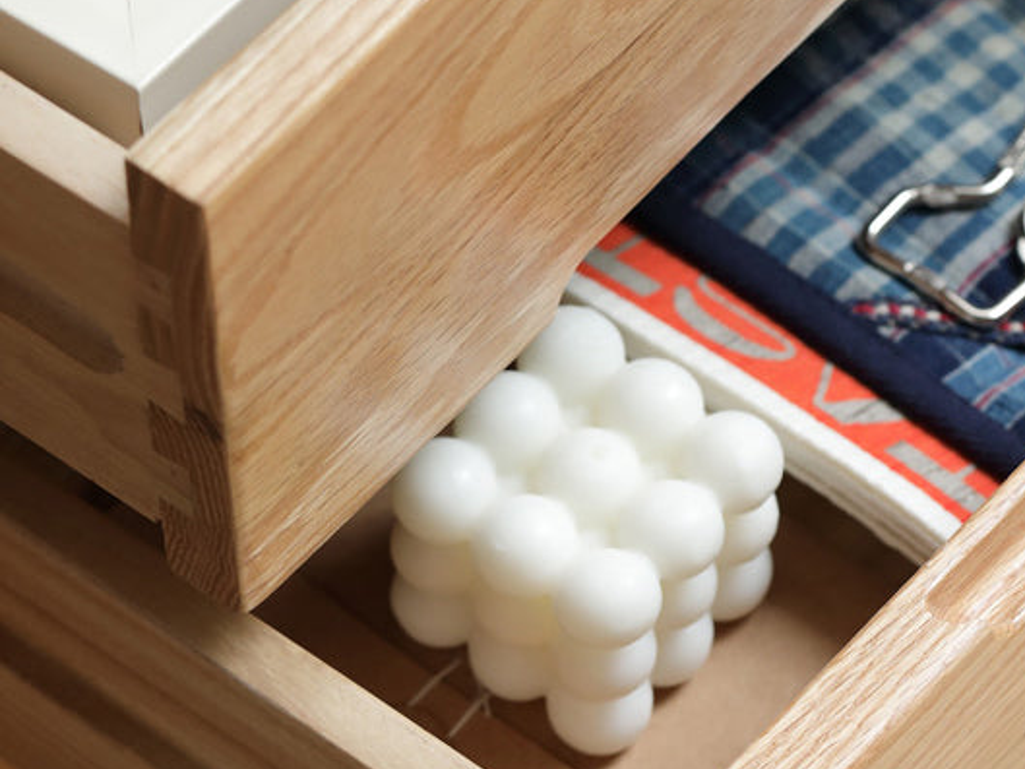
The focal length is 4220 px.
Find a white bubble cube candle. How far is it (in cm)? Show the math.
Pixel: (586, 531)
Opposite edges: (504, 698), (667, 361)
Apparent size = √((667 − 504)² + (698 − 361)²) = 374 px
True size ≈ 7.1 cm
Depth = focal length × true size ÷ apparent size = 4220 × 7.1 ÷ 374 = 80.1 cm
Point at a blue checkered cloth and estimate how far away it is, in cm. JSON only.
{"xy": [954, 123], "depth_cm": 88.7}
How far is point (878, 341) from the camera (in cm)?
84.6
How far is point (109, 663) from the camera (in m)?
0.789
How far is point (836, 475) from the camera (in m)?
0.824
